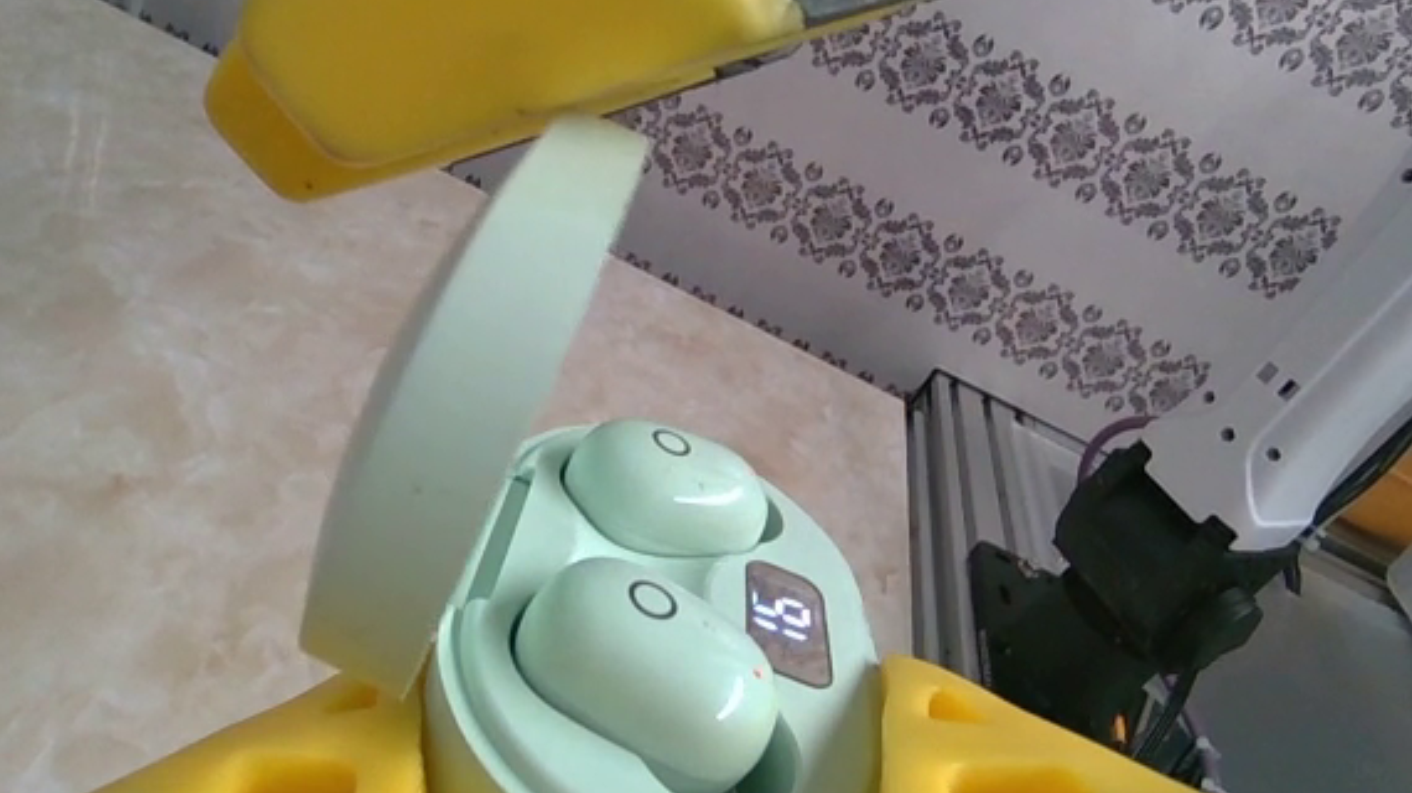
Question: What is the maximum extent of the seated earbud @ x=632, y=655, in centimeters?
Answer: 2.1 cm

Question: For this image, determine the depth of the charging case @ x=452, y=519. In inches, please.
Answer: 2.4 in

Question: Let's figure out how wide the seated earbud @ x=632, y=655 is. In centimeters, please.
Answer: 1.3 cm

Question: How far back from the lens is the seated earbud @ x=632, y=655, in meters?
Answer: 0.072 m

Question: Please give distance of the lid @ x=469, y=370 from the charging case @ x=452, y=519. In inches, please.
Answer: 0.4 in

